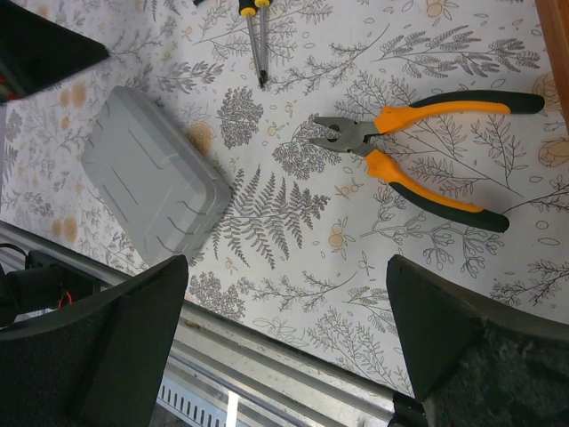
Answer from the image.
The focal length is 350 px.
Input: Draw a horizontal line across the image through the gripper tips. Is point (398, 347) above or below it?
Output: Below.
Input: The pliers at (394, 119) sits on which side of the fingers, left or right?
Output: Right.
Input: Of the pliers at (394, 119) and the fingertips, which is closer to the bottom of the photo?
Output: The fingertips.
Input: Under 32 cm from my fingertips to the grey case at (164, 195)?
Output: Yes.
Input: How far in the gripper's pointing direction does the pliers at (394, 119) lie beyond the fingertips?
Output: Approximately 138 mm.
